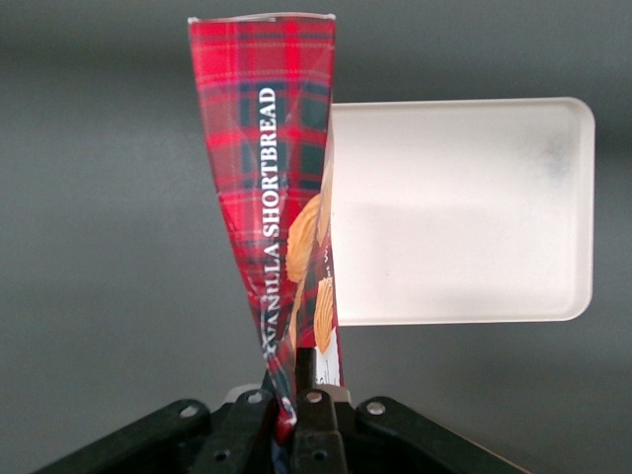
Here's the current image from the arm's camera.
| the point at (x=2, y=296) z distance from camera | 489 mm |
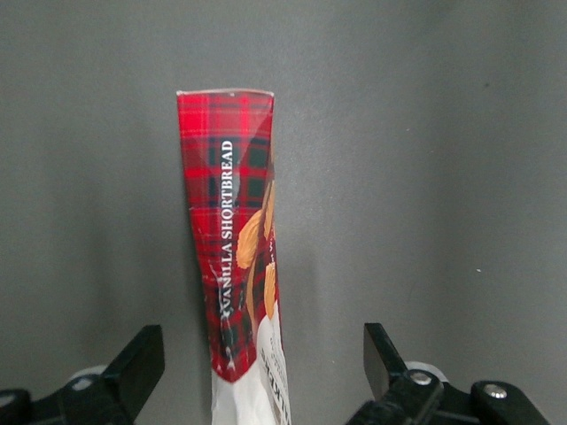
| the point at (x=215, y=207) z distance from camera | 142 mm |
